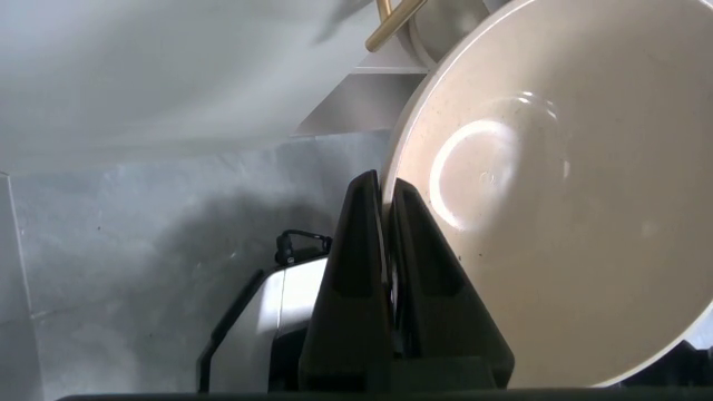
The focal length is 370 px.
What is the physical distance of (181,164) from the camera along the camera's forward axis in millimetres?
682

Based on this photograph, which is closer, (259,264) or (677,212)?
(677,212)

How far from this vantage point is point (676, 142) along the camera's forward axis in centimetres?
16.1

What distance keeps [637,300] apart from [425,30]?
38.8 centimetres

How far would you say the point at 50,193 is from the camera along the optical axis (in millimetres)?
591

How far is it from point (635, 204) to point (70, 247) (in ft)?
2.479

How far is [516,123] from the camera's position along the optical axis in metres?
0.177

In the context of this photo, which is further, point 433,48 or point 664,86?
point 433,48

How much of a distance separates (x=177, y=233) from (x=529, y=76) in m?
0.672

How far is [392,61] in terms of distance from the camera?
44.7 cm

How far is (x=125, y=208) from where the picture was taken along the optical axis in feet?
2.100

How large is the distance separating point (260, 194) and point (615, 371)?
0.675m

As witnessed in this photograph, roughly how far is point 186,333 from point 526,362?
0.692 metres

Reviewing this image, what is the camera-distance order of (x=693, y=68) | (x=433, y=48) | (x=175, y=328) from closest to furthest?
(x=693, y=68) < (x=433, y=48) < (x=175, y=328)

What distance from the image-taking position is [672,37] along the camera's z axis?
0.138 metres

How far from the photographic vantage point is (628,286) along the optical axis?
174 millimetres

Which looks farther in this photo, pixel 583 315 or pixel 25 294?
pixel 25 294

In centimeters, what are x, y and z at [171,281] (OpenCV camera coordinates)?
(-34.5, 14.3, 67.8)

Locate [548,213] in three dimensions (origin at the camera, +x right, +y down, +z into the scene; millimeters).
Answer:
(101, 4, 189)

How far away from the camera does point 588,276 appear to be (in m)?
0.182

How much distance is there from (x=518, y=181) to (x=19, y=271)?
73.7cm

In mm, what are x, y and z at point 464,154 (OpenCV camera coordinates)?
(52, -24, 175)

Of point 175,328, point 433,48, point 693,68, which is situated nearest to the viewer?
point 693,68
